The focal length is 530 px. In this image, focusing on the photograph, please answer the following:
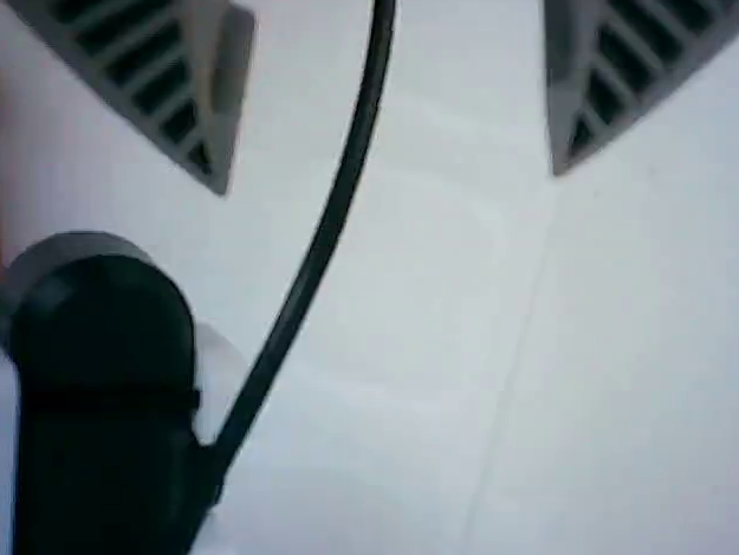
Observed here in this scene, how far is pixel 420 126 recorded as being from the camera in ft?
0.92

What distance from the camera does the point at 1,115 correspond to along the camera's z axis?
28.8 cm

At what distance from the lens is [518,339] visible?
0.27 m

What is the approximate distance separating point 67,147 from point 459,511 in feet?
0.91

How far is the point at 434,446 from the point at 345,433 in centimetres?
4.5

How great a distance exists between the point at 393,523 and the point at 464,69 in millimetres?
235

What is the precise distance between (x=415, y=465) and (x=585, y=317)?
4.50 inches

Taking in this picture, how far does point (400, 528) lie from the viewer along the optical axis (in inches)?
10.62

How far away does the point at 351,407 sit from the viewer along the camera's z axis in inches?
10.80

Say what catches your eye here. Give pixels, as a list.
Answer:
- black cable (332, 230)
- black cabled module (96, 397)

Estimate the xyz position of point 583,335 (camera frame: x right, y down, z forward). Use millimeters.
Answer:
(108, 29, 272)

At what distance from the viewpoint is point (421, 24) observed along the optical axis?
0.28m

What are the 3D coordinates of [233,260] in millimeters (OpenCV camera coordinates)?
(-71, -9, 279)

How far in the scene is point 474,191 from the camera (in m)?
0.28

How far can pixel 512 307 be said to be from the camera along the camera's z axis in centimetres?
27.4
